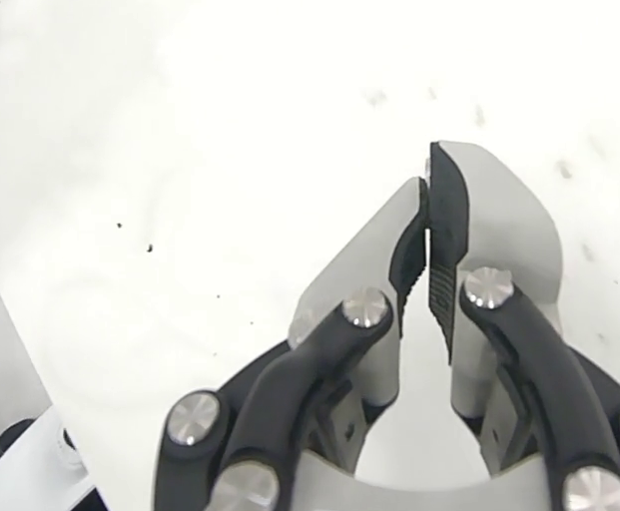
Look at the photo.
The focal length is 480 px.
Input: The spot at (592, 308) nearer to the lens than the spot at (442, 419)?
Output: yes
Input: The spot at (31, 329) nearer to the lens than the spot at (433, 401)?
Output: no
Input: The spot at (2, 341) nearer to the lens than the spot at (481, 462)?
Output: no
Input: How far into the scene is the spot at (225, 150), counting from the camera, in centimeters?
Output: 21.1 cm
Input: Give an estimate of the distance between the spot at (225, 150) and the spot at (433, 401). Give it in centimeters.
Output: 13.2 cm
Input: Can you estimate how far the spot at (2, 341) is from the spot at (592, 308), in centimeters?
Output: 142.4 cm
